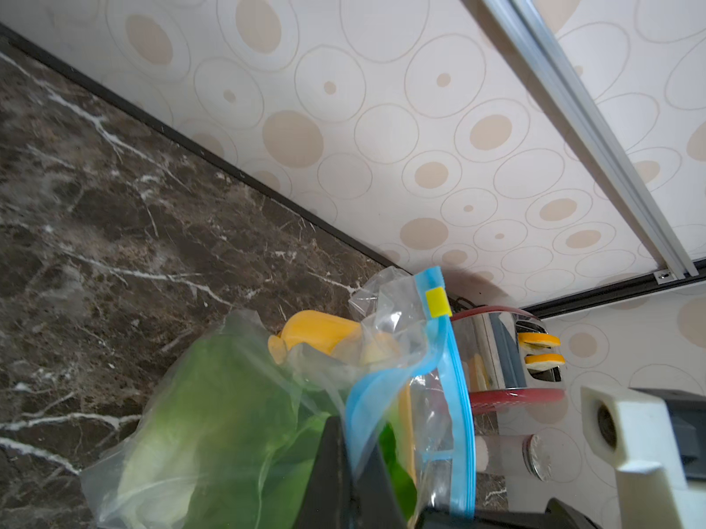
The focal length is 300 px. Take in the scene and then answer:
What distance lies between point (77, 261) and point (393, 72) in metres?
0.456

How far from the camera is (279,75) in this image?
0.422m

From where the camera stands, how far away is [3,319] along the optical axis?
290 millimetres

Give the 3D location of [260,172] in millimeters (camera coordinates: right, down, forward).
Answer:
(-177, -165, 560)

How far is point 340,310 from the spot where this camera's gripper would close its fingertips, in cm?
47.2

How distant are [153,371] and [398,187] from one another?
471 millimetres

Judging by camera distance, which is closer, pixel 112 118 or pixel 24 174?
pixel 24 174

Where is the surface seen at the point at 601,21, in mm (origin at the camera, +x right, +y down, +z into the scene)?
(277, -255, 338)

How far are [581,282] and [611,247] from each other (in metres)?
0.137

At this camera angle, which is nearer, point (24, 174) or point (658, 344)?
point (24, 174)

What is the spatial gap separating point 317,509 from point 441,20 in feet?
1.467

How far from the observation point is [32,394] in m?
0.285

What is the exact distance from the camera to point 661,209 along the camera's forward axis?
53.1 centimetres

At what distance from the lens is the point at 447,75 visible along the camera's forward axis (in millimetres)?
403

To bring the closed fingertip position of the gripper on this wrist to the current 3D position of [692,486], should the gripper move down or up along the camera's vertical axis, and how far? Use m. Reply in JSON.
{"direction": "down", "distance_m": 0.035}

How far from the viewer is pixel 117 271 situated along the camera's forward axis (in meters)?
0.364

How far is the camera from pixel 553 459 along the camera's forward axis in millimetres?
696

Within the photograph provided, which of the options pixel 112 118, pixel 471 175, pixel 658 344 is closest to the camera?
pixel 112 118

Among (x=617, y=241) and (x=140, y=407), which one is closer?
(x=140, y=407)

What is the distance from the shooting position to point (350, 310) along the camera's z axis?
57.3 cm

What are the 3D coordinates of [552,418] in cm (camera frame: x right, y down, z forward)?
(47.9, 34.7, 72.8)

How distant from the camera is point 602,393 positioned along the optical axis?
150 mm

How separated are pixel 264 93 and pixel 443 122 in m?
0.276

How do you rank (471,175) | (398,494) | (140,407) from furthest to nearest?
(471,175), (140,407), (398,494)

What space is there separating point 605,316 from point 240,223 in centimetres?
84.5

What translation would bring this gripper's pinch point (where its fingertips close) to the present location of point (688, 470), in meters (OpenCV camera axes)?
(0.141, 0.030, 0.031)

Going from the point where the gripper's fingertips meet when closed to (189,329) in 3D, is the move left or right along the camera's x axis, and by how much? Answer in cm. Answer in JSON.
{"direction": "left", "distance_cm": 21.9}
